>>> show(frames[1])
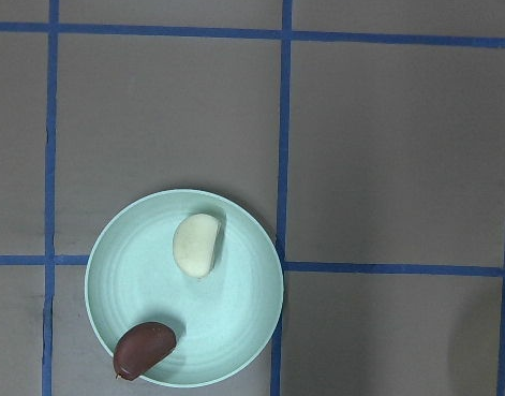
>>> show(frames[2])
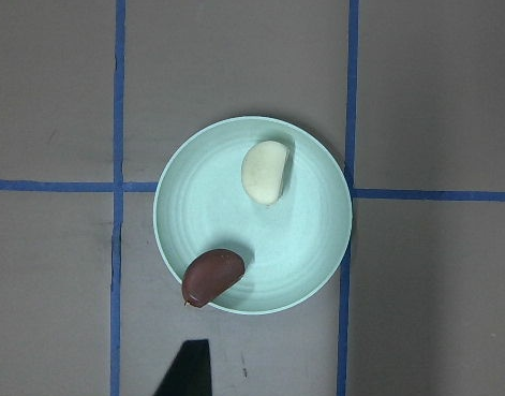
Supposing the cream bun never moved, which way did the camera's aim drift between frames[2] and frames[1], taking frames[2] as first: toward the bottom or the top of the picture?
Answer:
the top
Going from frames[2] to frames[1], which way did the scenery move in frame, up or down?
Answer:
down
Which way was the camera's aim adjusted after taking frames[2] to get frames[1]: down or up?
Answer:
up
